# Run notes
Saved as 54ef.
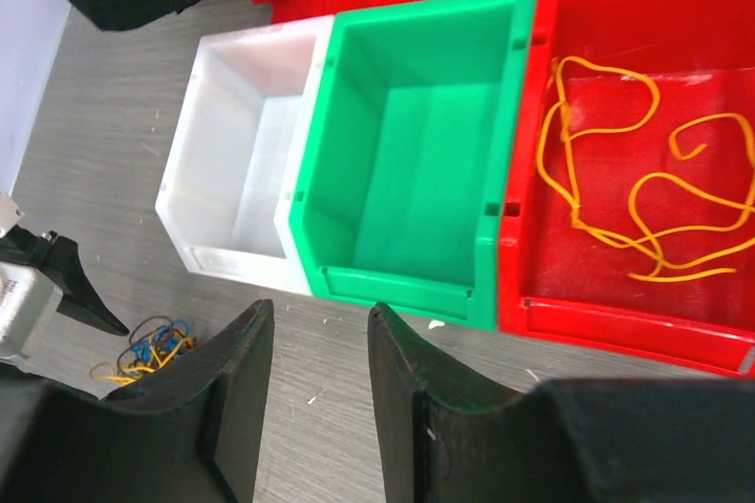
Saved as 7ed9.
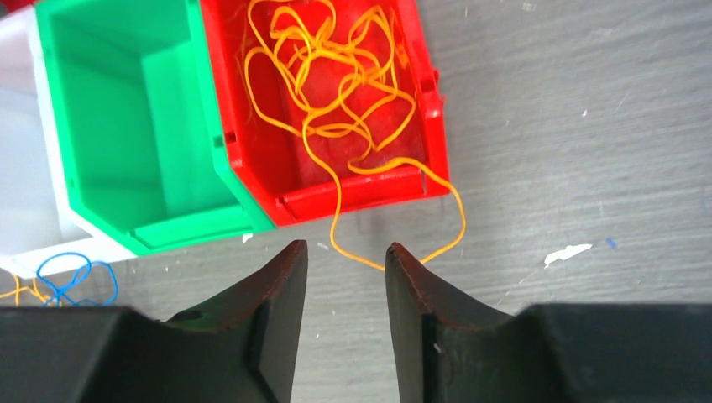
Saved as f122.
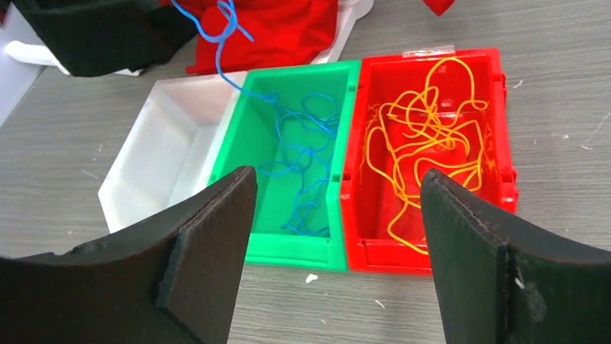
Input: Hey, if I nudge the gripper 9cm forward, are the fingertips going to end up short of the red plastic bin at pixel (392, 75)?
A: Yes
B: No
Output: A
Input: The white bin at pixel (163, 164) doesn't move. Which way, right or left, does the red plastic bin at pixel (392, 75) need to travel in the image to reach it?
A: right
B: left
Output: B
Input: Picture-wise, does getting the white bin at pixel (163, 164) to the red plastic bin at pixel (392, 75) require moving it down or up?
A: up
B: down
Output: A
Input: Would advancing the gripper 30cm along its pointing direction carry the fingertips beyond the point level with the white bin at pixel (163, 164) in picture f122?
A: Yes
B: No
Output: A
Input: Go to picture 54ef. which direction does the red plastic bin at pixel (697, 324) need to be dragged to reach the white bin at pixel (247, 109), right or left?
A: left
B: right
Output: A
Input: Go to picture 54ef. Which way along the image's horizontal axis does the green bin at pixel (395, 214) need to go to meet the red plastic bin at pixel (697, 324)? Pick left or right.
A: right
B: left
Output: A
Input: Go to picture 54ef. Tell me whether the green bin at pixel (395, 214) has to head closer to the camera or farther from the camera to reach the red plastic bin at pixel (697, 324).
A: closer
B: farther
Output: A
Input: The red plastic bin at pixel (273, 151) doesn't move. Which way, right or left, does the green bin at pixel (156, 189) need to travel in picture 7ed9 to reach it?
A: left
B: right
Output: B
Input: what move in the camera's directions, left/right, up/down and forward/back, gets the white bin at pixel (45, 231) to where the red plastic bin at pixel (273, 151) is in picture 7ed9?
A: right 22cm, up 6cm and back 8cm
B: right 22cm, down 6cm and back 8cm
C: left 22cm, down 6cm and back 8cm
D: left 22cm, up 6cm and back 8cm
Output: A
